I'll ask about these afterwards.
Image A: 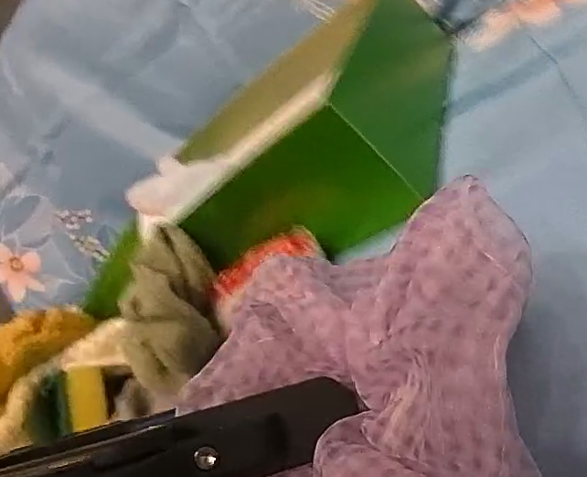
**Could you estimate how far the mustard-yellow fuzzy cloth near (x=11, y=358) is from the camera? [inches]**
11.9

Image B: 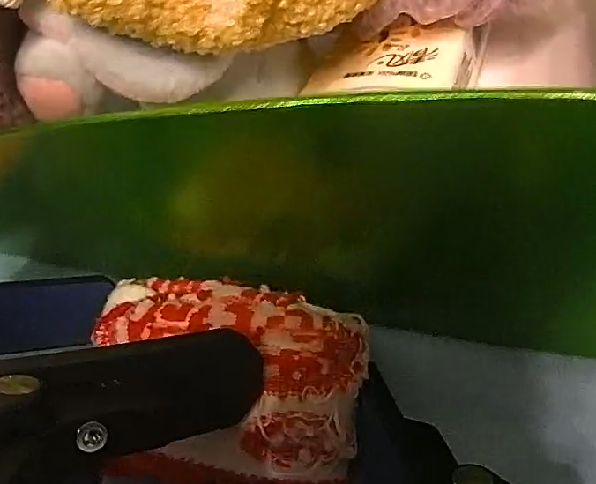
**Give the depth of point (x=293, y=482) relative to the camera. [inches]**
3.9

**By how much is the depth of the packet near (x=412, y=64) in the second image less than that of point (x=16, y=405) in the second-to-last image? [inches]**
5.6

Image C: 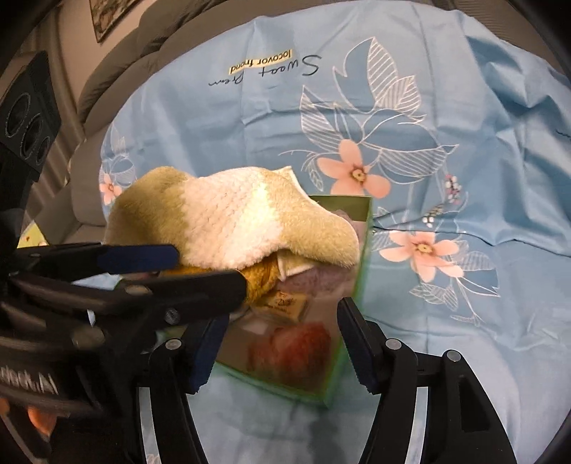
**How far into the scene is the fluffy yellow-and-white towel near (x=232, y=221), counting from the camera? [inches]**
6.2

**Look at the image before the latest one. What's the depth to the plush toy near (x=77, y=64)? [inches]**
5.8

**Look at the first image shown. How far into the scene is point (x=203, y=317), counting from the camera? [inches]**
10.8

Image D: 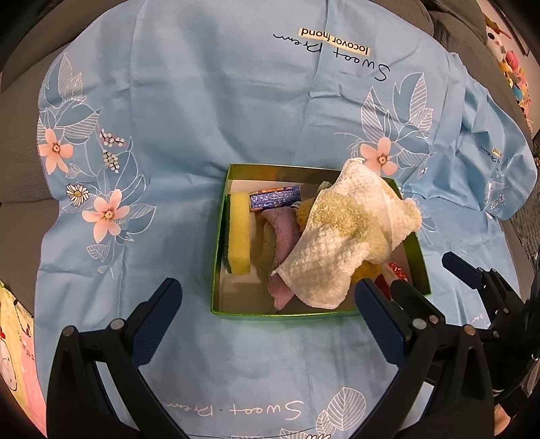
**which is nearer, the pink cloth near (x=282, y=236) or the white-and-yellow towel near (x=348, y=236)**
white-and-yellow towel

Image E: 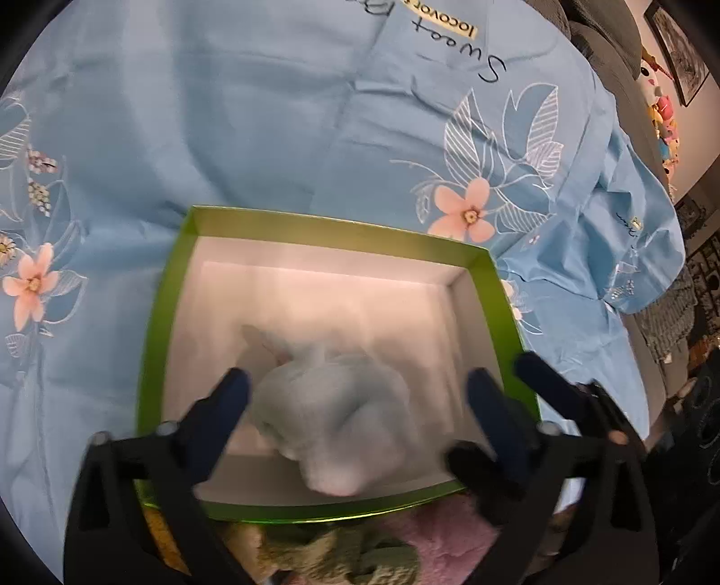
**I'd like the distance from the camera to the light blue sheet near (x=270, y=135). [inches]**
6.8

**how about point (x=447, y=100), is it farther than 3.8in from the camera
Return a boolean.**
True

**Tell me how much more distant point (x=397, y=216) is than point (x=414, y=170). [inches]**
1.3

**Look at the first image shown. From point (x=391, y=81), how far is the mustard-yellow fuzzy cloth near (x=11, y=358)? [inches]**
10.3

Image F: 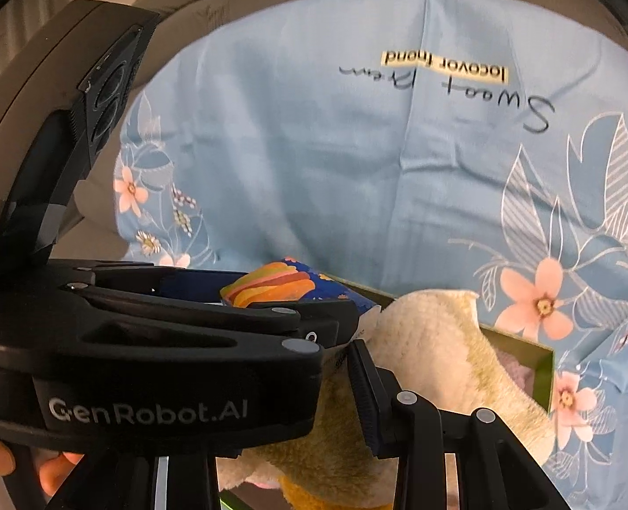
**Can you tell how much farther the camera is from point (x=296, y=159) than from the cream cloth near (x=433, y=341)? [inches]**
5.3

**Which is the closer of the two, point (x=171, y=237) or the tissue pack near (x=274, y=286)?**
tissue pack near (x=274, y=286)

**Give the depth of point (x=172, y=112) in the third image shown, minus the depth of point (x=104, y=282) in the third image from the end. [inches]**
3.1

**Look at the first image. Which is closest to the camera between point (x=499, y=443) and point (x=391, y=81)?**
point (x=499, y=443)

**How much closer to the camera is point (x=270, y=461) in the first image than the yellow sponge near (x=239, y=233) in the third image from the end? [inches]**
4.5

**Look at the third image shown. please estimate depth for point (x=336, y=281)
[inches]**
7.3

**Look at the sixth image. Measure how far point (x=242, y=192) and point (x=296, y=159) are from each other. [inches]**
3.3

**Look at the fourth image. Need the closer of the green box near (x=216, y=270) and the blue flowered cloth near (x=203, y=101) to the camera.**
green box

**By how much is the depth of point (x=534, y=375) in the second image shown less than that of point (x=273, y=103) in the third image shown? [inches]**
5.0

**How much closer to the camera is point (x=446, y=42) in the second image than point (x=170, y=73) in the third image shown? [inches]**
4.5

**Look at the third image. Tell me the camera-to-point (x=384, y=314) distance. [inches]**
7.4

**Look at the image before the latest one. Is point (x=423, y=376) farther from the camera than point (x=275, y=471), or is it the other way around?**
point (x=423, y=376)

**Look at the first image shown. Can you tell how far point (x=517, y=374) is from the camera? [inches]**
6.1

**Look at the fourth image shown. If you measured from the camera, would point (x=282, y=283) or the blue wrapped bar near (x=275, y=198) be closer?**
point (x=282, y=283)

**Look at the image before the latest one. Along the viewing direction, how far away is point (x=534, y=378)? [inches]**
5.0

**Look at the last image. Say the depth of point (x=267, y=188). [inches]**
10.9

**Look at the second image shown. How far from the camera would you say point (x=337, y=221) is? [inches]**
4.1

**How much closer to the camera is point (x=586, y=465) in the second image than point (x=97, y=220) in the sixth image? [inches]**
17.6

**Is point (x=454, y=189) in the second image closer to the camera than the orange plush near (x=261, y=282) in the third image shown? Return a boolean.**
True

